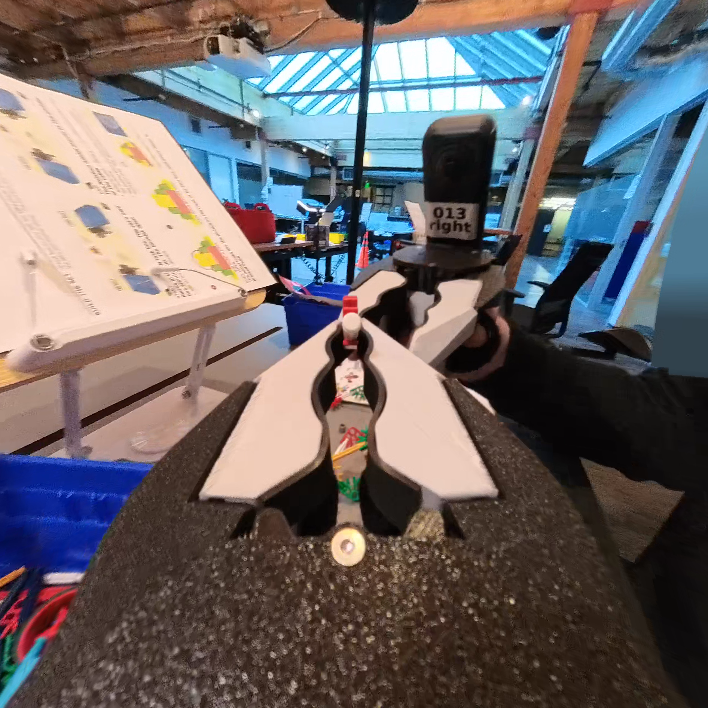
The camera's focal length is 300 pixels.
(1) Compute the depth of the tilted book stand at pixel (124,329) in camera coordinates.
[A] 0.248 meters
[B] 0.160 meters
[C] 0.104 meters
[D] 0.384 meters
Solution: A
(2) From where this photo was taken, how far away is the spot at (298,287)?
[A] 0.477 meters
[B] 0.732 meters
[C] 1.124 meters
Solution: B
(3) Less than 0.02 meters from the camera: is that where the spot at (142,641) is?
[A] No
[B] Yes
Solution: A
